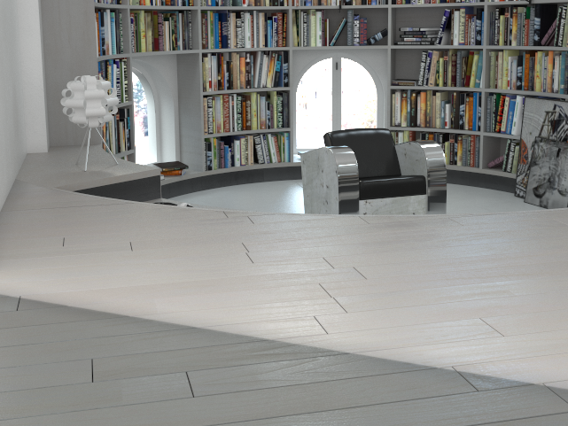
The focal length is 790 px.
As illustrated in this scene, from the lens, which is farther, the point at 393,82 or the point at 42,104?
the point at 393,82

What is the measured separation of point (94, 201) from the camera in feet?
11.9

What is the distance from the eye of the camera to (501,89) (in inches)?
272

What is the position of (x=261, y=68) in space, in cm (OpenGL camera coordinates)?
(-21, 136, -733)

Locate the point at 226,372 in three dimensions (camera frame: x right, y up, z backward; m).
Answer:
(-0.13, -0.37, -1.85)

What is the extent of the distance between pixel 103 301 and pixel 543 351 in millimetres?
1219

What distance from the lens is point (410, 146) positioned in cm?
562

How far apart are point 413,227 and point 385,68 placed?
192 inches

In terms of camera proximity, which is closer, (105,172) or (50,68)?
(105,172)

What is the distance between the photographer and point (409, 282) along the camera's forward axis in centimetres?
246

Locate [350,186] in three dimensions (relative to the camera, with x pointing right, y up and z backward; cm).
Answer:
(44, 18, -524)

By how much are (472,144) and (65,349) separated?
577 cm

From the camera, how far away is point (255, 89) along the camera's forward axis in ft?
24.0

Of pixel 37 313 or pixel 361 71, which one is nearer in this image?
pixel 37 313

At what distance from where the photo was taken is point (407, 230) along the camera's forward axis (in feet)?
10.0

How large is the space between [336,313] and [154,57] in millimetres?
5213

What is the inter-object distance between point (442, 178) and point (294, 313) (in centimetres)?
347

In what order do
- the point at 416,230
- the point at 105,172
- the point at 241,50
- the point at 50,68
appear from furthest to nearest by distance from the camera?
the point at 241,50 > the point at 50,68 > the point at 105,172 > the point at 416,230

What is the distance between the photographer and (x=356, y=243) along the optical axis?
2898mm

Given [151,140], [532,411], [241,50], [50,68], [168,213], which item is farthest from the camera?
[151,140]

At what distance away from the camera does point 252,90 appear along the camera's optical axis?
730 centimetres

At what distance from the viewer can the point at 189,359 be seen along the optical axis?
6.30ft

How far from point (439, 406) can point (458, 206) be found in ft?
16.2
